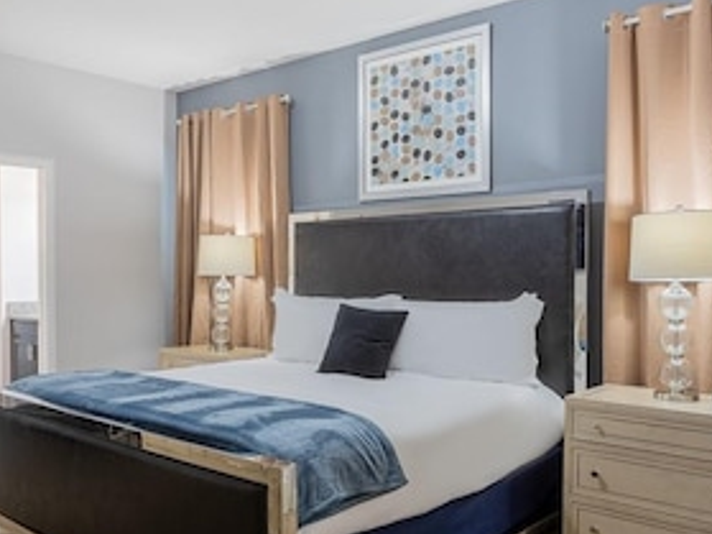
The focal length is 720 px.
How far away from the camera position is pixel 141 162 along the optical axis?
17.5ft

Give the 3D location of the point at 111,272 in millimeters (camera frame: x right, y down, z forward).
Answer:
(-1788, 44, 5128)

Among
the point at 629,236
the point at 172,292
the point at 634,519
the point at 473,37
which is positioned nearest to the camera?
the point at 634,519

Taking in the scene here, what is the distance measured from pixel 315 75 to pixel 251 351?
6.00 feet

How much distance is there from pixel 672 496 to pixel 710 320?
809 millimetres

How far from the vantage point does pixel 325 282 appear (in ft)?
14.4

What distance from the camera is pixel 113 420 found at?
97.0 inches

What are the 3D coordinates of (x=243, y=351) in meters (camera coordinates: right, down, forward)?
(-0.74, 0.55, 4.60)

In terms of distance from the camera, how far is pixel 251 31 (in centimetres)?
422

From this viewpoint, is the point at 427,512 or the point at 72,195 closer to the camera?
the point at 427,512

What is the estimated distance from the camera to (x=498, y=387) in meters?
3.19

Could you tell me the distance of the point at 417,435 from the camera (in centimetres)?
238

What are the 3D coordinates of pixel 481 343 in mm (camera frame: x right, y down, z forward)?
(570, 360, 3353)

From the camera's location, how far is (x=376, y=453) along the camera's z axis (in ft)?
7.22

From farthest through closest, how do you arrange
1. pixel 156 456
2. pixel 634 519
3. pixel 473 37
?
pixel 473 37
pixel 634 519
pixel 156 456

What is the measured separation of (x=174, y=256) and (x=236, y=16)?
2.14 meters

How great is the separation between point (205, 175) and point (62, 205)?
101 centimetres

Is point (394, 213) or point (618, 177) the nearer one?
point (618, 177)

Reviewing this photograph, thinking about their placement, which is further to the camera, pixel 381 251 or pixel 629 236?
pixel 381 251

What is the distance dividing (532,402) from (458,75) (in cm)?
186

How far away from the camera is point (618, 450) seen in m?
2.79

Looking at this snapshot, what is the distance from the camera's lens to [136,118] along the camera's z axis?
17.4 feet

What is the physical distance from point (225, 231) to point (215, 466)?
3229 mm
